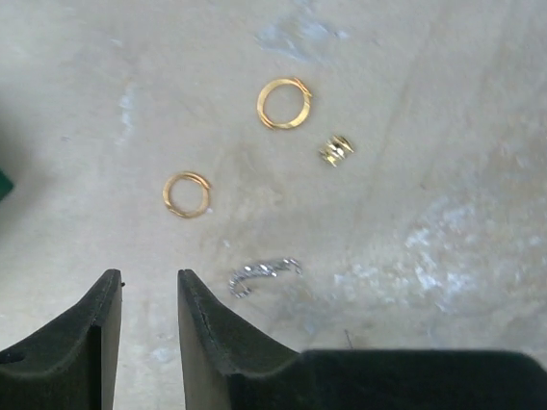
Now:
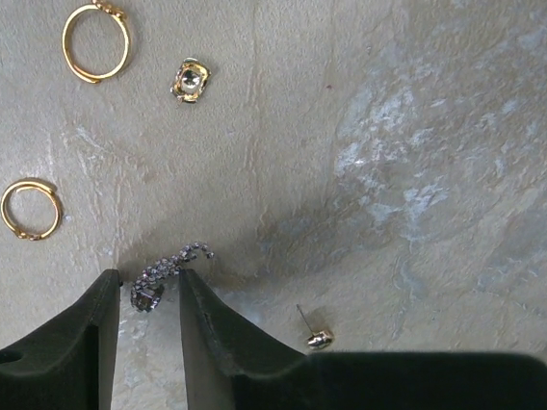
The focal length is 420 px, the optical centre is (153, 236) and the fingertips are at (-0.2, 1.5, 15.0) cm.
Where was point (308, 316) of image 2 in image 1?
[353, 340]
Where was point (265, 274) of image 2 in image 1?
[331, 299]
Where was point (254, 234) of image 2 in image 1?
[335, 267]
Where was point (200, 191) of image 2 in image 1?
[310, 224]
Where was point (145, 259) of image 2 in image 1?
[251, 258]
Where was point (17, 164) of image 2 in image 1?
[192, 160]
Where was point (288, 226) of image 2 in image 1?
[360, 270]
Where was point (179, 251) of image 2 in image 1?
[277, 261]
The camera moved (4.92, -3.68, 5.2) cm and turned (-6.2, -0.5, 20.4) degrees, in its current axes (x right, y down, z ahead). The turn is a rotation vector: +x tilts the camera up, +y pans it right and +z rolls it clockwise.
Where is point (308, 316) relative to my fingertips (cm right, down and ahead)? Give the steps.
Match in image 1: (353, 340)
Lens distortion: small
Without the rotation = (353, 340) rotated by (6.2, 0.5, -20.4) degrees = (371, 218)
Parallax in y = 218 - 316 = -98 px
Pixels from centre = 218 - 236 = -18 px
Depth = (focal length * move down - pixels from centre * move ahead) / parallax = (420 * (-3.68) - (-18) * 5.2) / (-98) = (-1545.6 - (-93.6)) / (-98) = -1452 / (-98) = 14.8 cm
Right of the camera = (x - centre x) * depth / focal length = (308 - 153) * 14.8 / 420 = 5.5 cm
Down from the camera = (y - centre y) * depth / focal length = (316 - 236) * 14.8 / 420 = 2.8 cm
From the fingertips = (right, down, depth) - fingertips = (5.5, 2.8, 14.8) - (-0.2, 1.5, 15.0) = (5.7, 1.3, -0.2) cm
Between the fingers? no
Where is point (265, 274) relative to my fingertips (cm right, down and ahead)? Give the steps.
Match in image 1: (331, 299)
Lens distortion: small
Without the rotation = (331, 299) rotated by (6.2, 0.5, -20.4) degrees = (338, 188)
Parallax in y = 188 - 274 = -86 px
Pixels from centre = 188 - 236 = -48 px
Depth = (focal length * move down - pixels from centre * move ahead) / parallax = (420 * (-3.68) - (-48) * 5.2) / (-86) = (-1545.6 - (-249.6)) / (-86) = -1296 / (-86) = 15.1 cm
Right of the camera = (x - centre x) * depth / focal length = (265 - 153) * 15.1 / 420 = 4.0 cm
Down from the camera = (y - centre y) * depth / focal length = (274 - 236) * 15.1 / 420 = 1.4 cm
From the fingertips = (right, down, depth) - fingertips = (4.0, 1.4, 15.1) - (-0.2, 1.5, 15.0) = (4.2, -0.1, 0.1) cm
Between the fingers? maybe
